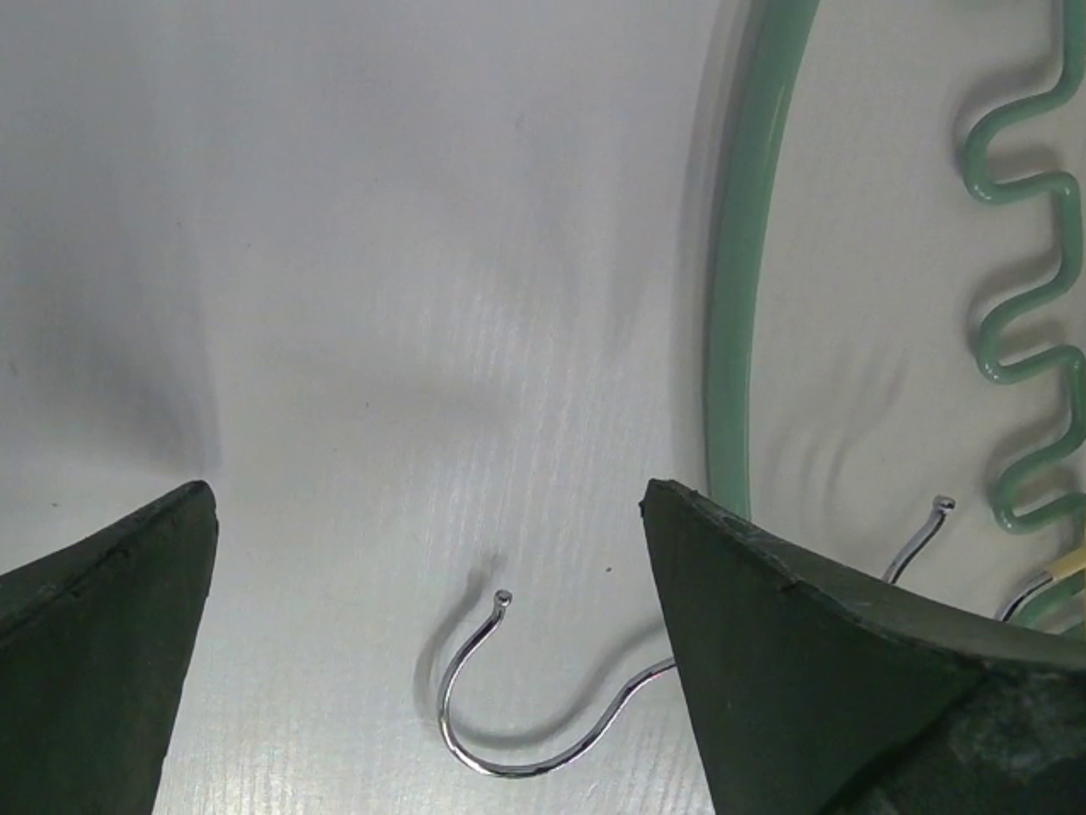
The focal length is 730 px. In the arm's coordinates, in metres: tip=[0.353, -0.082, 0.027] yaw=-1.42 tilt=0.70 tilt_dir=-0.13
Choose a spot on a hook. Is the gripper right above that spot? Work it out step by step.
Hook: at (506, 771)
Going straight down, the gripper lands at: (411, 470)
Error right in the picture ~ 0.025 m
Error up in the picture ~ -0.087 m
Picture right, in the arm's axes = (cos(yaw), sin(yaw)) = (cos(-1.42), sin(-1.42)) = (0.150, -0.989)
Picture up, in the arm's axes = (-sin(yaw), cos(yaw)) = (0.989, 0.150)
Move = error right * picture right + error up * picture up = 0.025 * (0.150, -0.989) + (-0.087) * (0.989, 0.150) = (-0.082, -0.038) m
Goal = tip + move = (0.353, -0.082) + (-0.082, -0.038) = (0.271, -0.120) m
Distance to move = sqrt((-0.082)**2 + (-0.038)**2) = 0.090 m
Lined up (within 0.02 m)? 0.090 >= 0.02, so no
